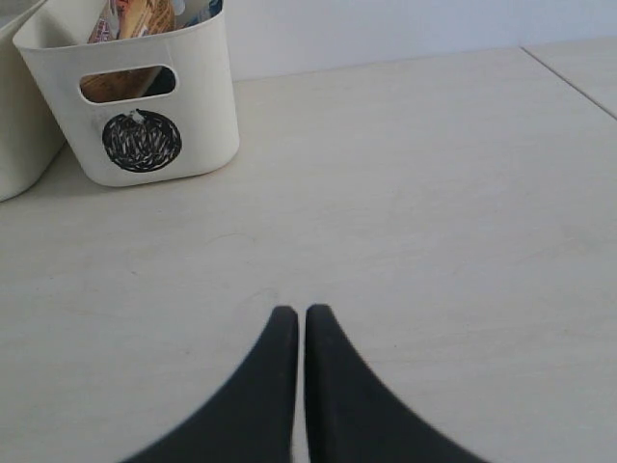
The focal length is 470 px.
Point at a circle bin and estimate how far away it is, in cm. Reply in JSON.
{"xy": [207, 117], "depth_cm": 43.8}
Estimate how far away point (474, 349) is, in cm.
29.7
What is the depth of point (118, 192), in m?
0.467
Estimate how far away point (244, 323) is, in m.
0.327
